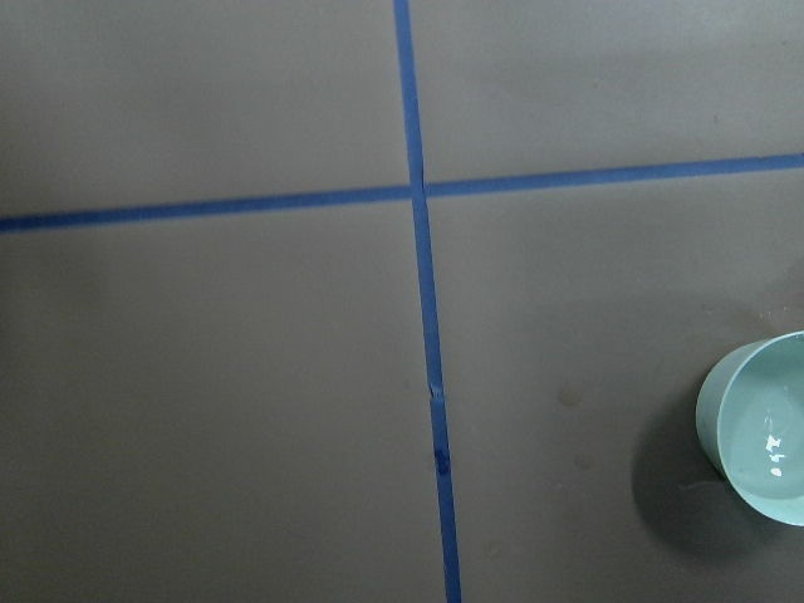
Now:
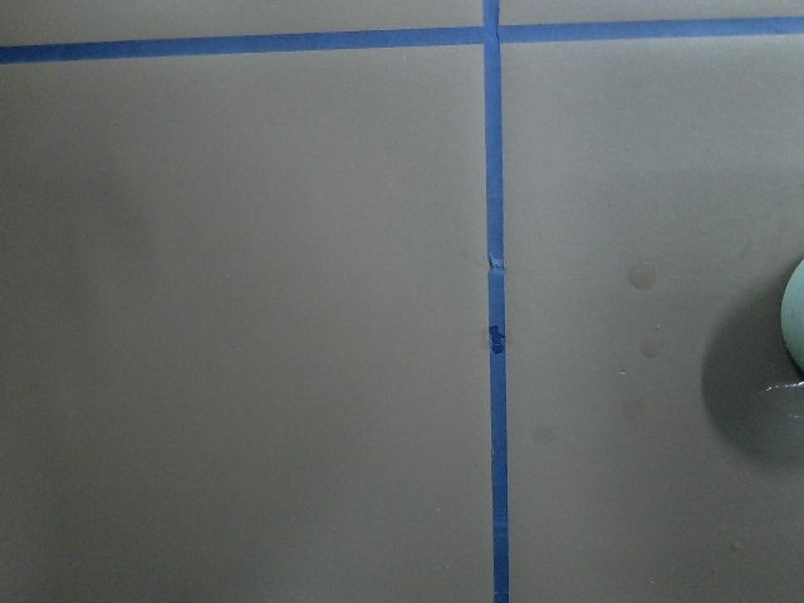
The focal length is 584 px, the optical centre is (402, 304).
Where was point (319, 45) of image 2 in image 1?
[263, 208]
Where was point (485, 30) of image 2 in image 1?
[412, 188]
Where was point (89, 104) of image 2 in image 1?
[50, 270]
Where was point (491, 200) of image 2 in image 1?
[428, 336]
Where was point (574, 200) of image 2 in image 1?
[503, 331]
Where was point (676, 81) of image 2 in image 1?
[583, 222]
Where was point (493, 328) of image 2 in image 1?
[437, 452]
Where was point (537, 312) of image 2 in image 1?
[477, 434]
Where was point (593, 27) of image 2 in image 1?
[507, 180]
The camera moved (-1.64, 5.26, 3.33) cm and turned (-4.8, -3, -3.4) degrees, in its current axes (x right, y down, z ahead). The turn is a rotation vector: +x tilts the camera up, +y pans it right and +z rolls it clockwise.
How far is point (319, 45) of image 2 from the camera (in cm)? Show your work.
In image 1: (263, 208)
Lens distortion: small
Corrected for the turn = (263, 208) rotated by (4.8, 3, 3.4) degrees = (300, 151)
Parallax in y = 151 - 45 = 106 px
Pixels from centre = 151 - 304 = -153 px
Depth = (focal length * move down - pixels from centre * move ahead) / parallax = (584 * 5.26 - (-153) * 3.33) / 106 = (3071.84 - (-509.49)) / 106 = 3581.33 / 106 = 33.8 cm
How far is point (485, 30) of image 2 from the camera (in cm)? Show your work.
In image 1: (412, 188)
Lens distortion: small
Corrected for the turn = (412, 188) rotated by (4.8, 3, 3.4) degrees = (452, 138)
Parallax in y = 138 - 30 = 108 px
Pixels from centre = 138 - 304 = -166 px
Depth = (focal length * move down - pixels from centre * move ahead) / parallax = (584 * 5.26 - (-166) * 3.33) / 108 = (3071.84 - (-552.78)) / 108 = 3624.62 / 108 = 33.6 cm
